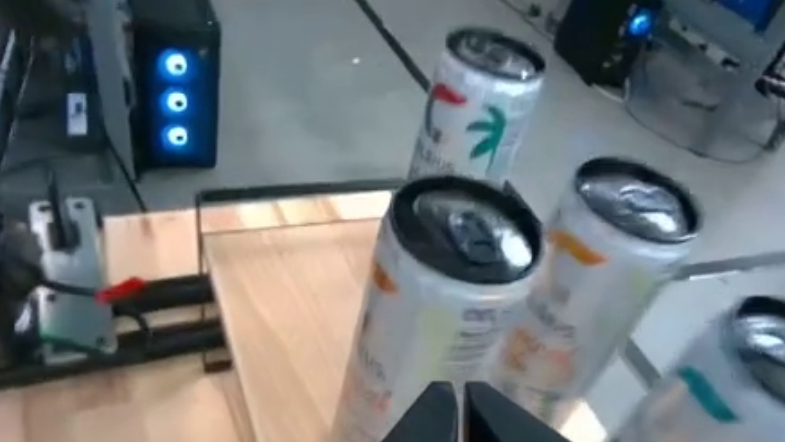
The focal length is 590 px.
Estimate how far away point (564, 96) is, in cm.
303.6
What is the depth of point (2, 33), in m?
0.416
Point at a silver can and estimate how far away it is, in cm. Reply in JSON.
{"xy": [762, 406], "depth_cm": 17.7}
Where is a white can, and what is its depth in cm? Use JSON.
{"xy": [458, 236], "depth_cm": 19.7}
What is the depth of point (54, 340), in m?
0.441
